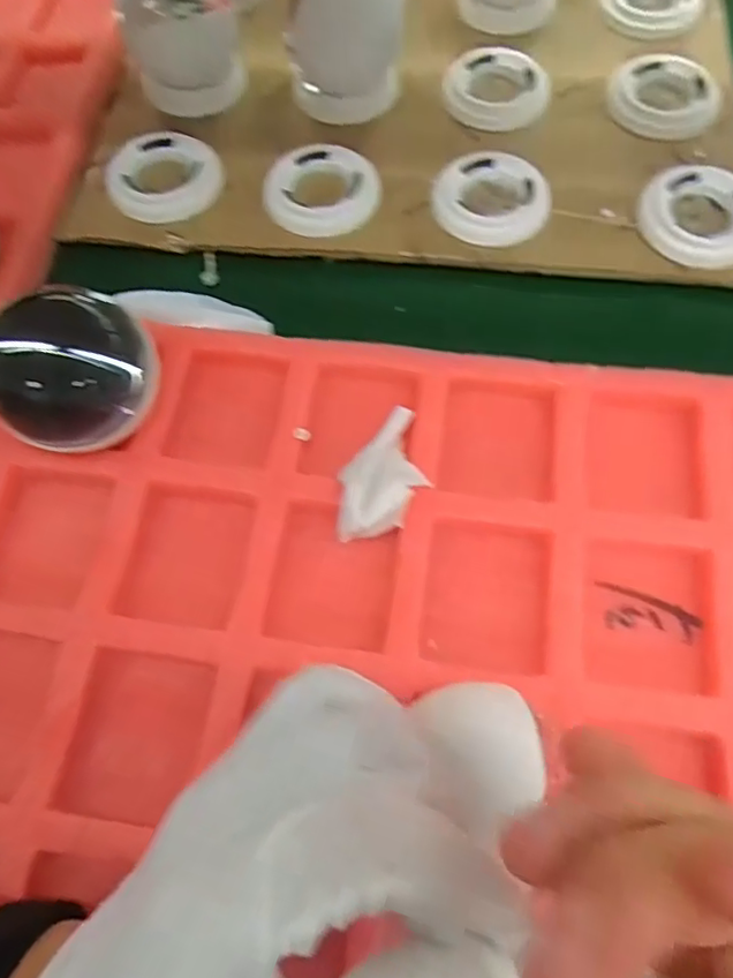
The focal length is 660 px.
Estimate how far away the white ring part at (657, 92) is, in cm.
43.9
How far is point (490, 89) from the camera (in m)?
0.44
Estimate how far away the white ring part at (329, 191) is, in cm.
41.2
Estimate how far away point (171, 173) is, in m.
0.41
